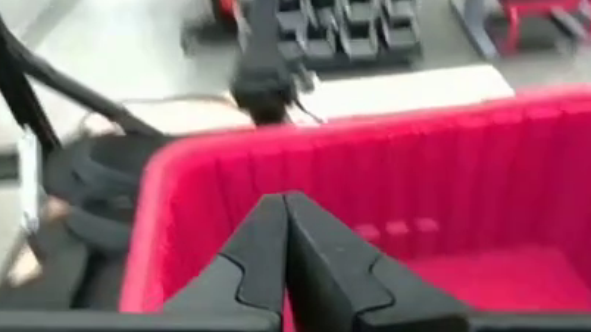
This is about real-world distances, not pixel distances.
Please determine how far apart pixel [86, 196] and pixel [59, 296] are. About 15.0cm.
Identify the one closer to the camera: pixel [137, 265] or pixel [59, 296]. Pixel [137, 265].
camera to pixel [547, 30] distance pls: About 239.1cm.
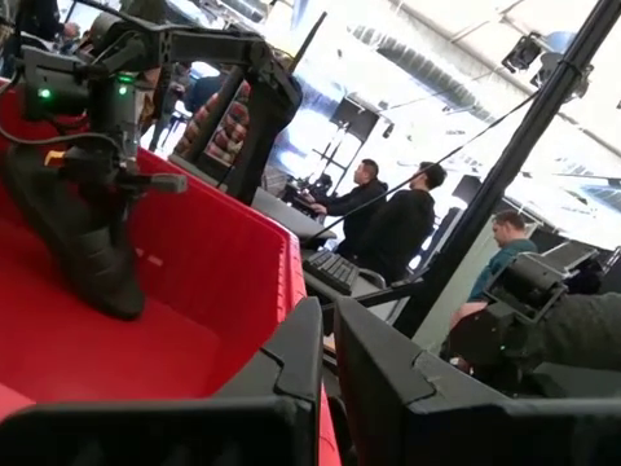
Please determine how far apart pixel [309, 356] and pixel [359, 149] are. About 522.9cm.
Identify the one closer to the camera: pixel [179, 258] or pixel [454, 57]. Pixel [179, 258].
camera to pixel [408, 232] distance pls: About 296.3cm.
